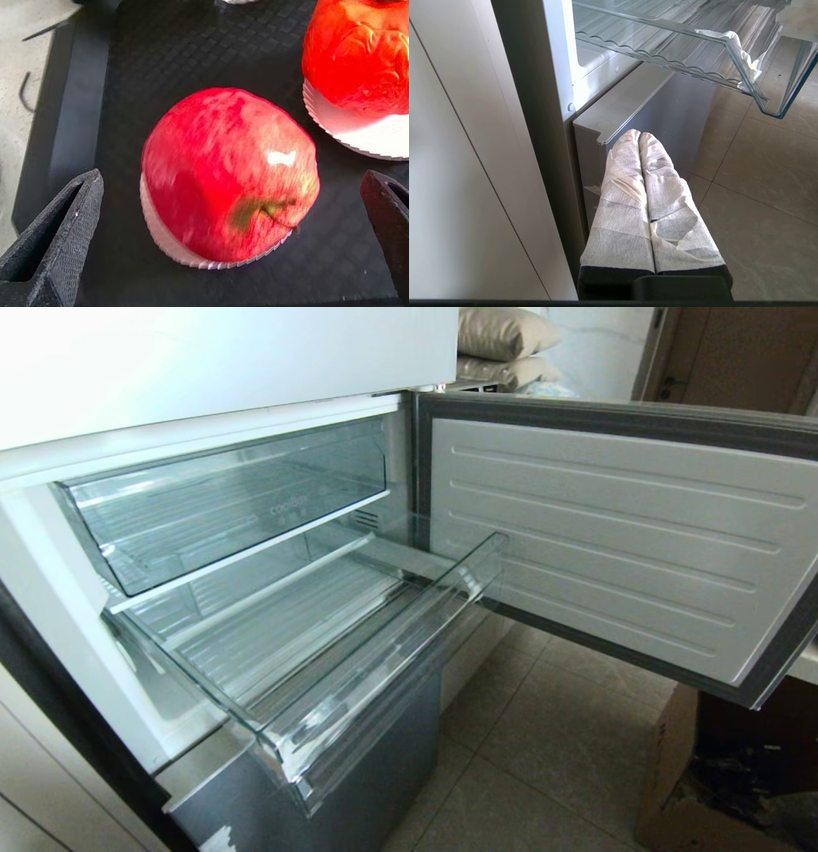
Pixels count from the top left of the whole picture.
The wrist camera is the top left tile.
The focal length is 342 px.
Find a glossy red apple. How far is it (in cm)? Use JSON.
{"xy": [215, 158], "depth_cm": 13.4}
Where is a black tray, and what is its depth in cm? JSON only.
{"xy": [194, 295], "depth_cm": 19.7}
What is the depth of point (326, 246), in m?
0.184
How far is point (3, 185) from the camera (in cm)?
29.0
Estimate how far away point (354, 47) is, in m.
0.161
